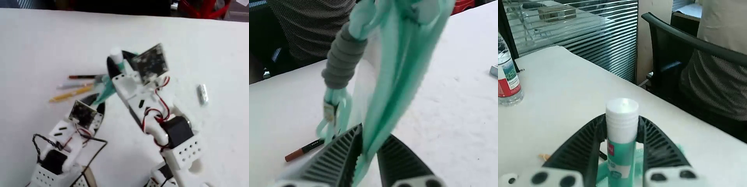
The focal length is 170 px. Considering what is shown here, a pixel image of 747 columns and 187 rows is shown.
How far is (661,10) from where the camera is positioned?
44.54 inches

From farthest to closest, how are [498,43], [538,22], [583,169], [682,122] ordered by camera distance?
1. [538,22]
2. [682,122]
3. [498,43]
4. [583,169]

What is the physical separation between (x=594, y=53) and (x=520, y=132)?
66.4 centimetres

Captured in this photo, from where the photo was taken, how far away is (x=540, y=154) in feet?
1.161

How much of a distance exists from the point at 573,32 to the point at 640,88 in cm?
47.1

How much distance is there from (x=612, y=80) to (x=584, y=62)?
0.474 feet

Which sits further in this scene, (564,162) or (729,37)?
(729,37)

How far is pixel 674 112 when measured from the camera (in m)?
0.502

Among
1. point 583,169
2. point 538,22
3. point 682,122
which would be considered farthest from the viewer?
point 538,22

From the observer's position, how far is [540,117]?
1.399 feet

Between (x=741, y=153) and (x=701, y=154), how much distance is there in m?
0.107

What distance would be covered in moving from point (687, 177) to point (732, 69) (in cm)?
51.0

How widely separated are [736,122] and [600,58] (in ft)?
2.424

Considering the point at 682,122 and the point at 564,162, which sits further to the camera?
the point at 682,122

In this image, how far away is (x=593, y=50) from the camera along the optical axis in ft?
3.153

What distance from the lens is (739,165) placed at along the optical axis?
39.9 cm

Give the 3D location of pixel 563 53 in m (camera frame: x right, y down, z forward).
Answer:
(-0.247, -0.159, 0.691)

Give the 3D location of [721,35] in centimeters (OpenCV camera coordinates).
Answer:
(27.5, -17.0, 51.4)

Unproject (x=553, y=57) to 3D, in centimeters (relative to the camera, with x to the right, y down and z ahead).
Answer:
(-27.6, -13.7, 66.0)

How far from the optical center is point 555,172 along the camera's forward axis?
0.076 meters

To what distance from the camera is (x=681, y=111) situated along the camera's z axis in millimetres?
508

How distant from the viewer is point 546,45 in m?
0.736

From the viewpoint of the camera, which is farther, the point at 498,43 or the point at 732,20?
the point at 732,20
